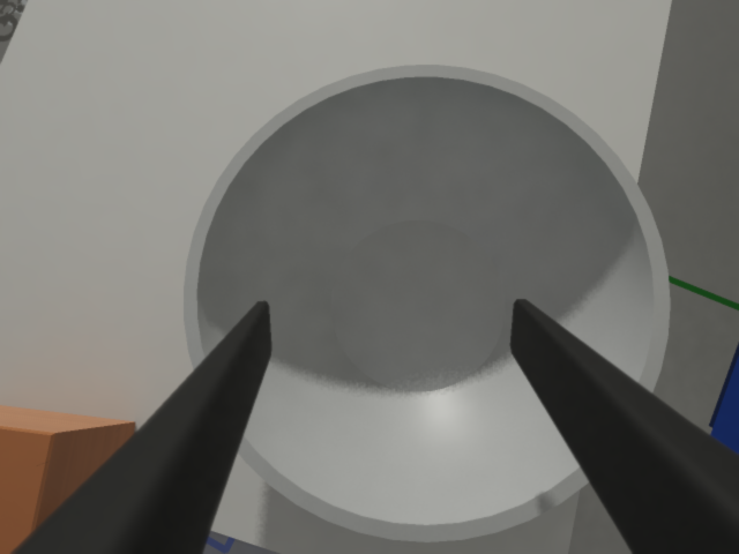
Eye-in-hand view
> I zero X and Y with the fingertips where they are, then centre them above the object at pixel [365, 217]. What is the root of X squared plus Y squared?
Approximately 1.8 cm
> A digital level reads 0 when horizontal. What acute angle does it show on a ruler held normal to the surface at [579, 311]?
Approximately 43 degrees
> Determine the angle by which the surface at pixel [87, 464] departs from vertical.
Approximately 0 degrees
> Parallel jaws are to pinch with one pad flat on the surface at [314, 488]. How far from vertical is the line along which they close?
Approximately 78 degrees
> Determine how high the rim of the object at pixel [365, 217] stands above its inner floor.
Approximately 4.7 cm
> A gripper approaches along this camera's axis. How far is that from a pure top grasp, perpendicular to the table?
Approximately 13 degrees
